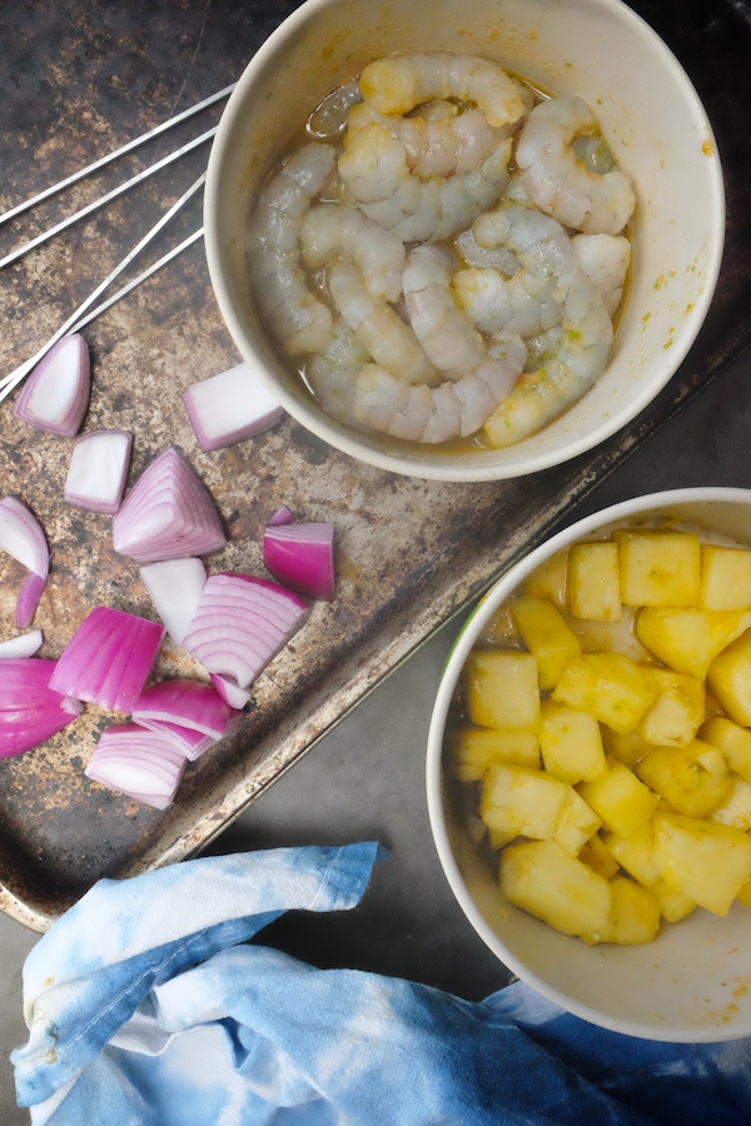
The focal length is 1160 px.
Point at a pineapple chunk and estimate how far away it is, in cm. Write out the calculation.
Location: (556, 888)
Opposite edges: (502, 852), (607, 923)
Size in pixels = √((607 − 502)² + (923 − 852)²) = 127 px
Physical size ≈ 3.8 cm
Distance = focal length × physical size ÷ size in pixels = 1160 × 3.8 ÷ 127 = 34.7 cm
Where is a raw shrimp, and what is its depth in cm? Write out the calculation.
Location: (286, 250)
Opposite edges: (288, 350), (296, 153)
Size in pixels = √((296 − 288)² + (350 − 153)²) = 197 px
Physical size ≈ 5.5 cm
Distance = focal length × physical size ÷ size in pixels = 1160 × 5.5 ÷ 197 = 32.4 cm
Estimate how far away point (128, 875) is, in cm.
39.2
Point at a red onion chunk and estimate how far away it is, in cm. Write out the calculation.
Location: (243, 624)
Opposite edges: (197, 658), (292, 591)
Size in pixels = √((292 − 197)² + (658 − 591)²) = 116 px
Physical size ≈ 3.8 cm
Distance = focal length × physical size ÷ size in pixels = 1160 × 3.8 ÷ 116 = 38.0 cm
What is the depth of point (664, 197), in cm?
32.3
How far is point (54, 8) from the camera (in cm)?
37.3
